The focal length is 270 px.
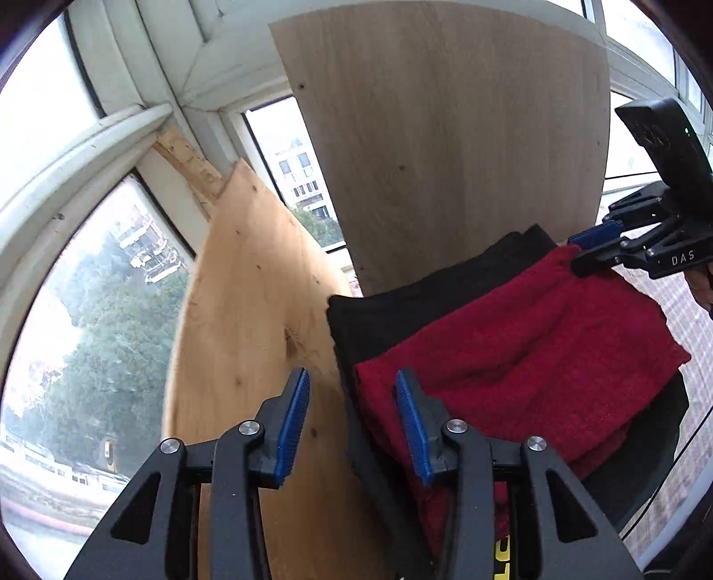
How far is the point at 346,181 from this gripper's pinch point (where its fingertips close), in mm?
222

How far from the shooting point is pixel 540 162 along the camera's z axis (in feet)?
0.937

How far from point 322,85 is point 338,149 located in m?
0.072

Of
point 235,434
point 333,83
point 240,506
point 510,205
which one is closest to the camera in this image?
point 240,506

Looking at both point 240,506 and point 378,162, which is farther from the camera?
point 378,162

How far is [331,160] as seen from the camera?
25.9 centimetres

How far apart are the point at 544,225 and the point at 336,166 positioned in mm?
355

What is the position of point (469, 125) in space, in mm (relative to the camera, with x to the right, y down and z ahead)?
(136, -205, 248)

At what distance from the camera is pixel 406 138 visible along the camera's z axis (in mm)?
255

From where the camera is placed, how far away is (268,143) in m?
0.301

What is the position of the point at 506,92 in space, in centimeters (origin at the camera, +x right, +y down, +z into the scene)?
(18.2, -24.8, 21.3)

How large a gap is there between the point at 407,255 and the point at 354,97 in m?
0.218

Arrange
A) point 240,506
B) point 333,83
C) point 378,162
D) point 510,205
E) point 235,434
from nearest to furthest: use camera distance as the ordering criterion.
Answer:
point 240,506, point 235,434, point 333,83, point 378,162, point 510,205

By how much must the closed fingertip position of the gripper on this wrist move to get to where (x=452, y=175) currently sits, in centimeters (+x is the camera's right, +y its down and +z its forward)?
(12.3, -19.0, 16.3)

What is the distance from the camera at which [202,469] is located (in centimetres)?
6.1

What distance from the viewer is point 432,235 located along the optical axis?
13.76 inches

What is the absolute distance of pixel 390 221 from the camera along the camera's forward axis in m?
0.326

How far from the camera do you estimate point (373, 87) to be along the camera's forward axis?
0.210m

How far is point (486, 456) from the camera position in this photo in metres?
0.060

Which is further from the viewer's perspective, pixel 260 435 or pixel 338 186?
pixel 338 186

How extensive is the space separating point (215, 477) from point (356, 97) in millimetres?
296

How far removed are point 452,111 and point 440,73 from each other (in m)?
0.047

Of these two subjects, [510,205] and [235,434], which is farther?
[510,205]

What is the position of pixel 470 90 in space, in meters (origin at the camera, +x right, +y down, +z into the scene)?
(0.131, -0.235, 0.215)

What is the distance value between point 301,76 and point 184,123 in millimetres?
126

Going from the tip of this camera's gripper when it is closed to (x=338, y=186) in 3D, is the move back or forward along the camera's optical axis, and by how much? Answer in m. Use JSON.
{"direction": "forward", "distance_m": 0.149}

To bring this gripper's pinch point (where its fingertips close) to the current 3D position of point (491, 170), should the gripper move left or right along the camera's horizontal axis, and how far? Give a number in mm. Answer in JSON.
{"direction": "right", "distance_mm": 179}
